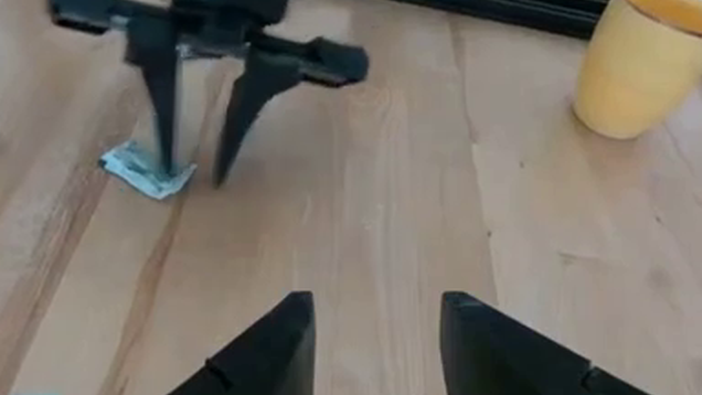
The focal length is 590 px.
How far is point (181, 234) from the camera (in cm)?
33.4
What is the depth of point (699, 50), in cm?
40.8
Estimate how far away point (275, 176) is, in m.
0.380
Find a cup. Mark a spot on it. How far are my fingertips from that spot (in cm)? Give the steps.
Where the fingertips would meet: pixel (376, 315), depth: about 10.9 cm
Cup: pixel (666, 30), depth: about 40.4 cm
Forward = object depth - fingertip depth = 40.4 - 10.9 = 29.5 cm
Right of the fingertips: about 22.9 cm
Down from the fingertips: about -14.5 cm
Distance = sqrt(forward^2 + right^2 + down^2) = sqrt(29.5^2 + 22.9^2 + (-14.5)^2) = 40.1 cm
